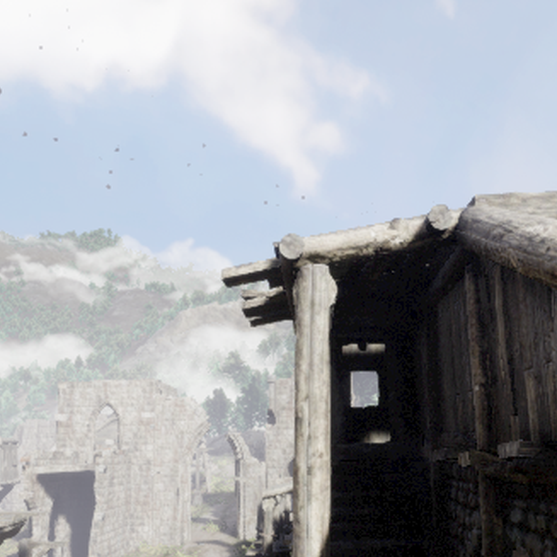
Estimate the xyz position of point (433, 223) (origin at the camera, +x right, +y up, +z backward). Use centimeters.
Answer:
(192, 64, -659)

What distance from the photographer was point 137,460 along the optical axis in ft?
116

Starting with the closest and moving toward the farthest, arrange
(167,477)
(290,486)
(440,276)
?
(440,276), (290,486), (167,477)

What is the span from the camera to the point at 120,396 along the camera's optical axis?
121ft

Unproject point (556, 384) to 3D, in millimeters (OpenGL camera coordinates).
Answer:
(2291, -868, -4122)

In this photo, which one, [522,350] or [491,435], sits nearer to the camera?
[522,350]

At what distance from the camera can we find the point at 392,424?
10.4m

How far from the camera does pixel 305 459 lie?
597 cm

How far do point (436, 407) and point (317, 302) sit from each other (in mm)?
3134

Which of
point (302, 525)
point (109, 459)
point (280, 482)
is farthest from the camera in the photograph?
point (109, 459)

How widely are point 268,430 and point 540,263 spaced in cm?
3343

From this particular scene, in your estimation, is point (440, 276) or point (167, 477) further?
point (167, 477)

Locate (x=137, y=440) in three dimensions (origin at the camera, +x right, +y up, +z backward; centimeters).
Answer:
(-884, -1060, -3581)

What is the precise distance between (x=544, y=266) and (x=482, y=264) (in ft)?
6.92

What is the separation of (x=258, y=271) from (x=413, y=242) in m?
2.09

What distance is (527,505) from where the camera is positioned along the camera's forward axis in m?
4.66

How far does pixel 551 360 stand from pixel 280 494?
21546mm

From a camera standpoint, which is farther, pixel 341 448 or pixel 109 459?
pixel 109 459

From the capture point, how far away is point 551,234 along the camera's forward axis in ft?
14.1

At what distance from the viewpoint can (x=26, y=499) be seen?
29.7m

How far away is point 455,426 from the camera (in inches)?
285

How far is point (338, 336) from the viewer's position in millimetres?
10917

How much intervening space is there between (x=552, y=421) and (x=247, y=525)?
110 feet
